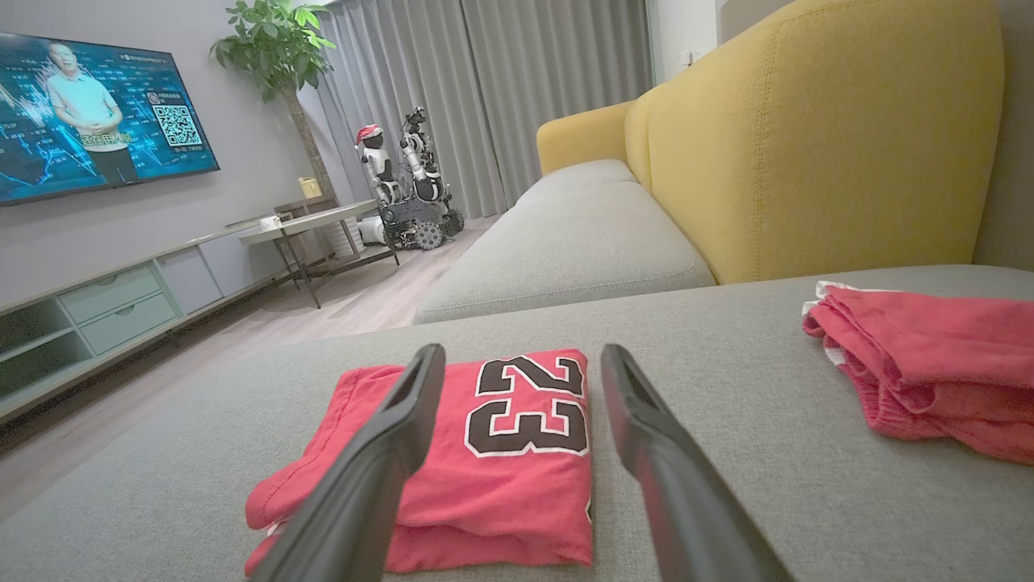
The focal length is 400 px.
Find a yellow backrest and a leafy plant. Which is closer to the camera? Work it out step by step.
Yellow backrest: pixel (813, 156), depth ≈ 49.2 cm
Leafy plant: pixel (275, 45), depth ≈ 273.8 cm
Compare the depths: 49.2 < 273.8
Closer to the camera: yellow backrest
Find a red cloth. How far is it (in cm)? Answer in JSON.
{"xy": [939, 352], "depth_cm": 19.7}
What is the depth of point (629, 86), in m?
3.223
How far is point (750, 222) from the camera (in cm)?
56.8
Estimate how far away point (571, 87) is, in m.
3.296
